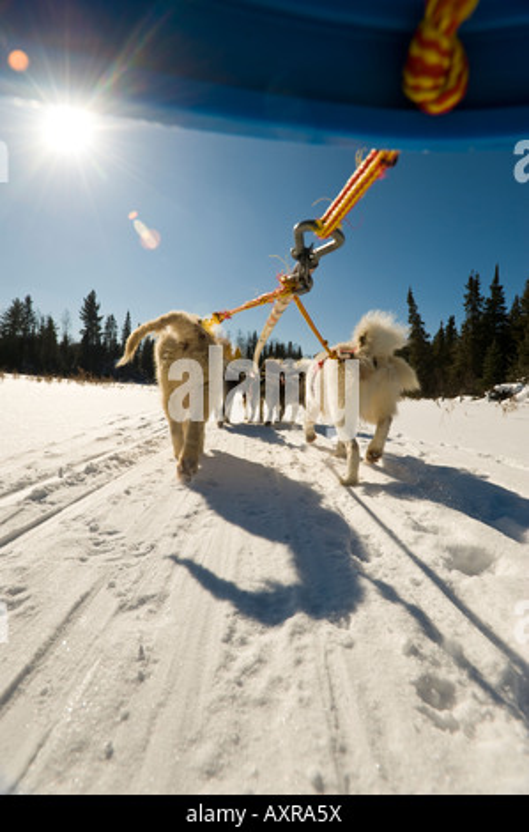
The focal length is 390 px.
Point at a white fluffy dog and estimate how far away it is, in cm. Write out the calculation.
Pixel: (372, 385)
Edges: (342, 482), (386, 314)
Size in pixels = sqrt((386 - 342)**2 + (482 - 314)**2) = 174 px
Actual size ~ 68.0 cm
Depth = focal length * actual size / size in pixels = 390 * 68.0 / 174 = 152.4 cm
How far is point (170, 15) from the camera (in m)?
0.521
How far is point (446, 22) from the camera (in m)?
0.492
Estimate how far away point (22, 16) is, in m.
0.496
